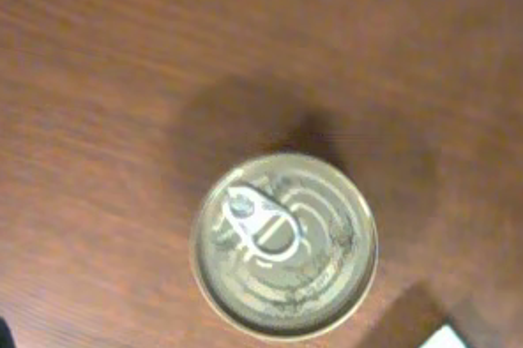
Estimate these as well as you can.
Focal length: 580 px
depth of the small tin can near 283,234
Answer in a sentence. The small tin can near 283,234 lies at roughly 23.7 cm from the camera.
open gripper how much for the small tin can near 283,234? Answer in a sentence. The true width of the small tin can near 283,234 is 7.7 cm.
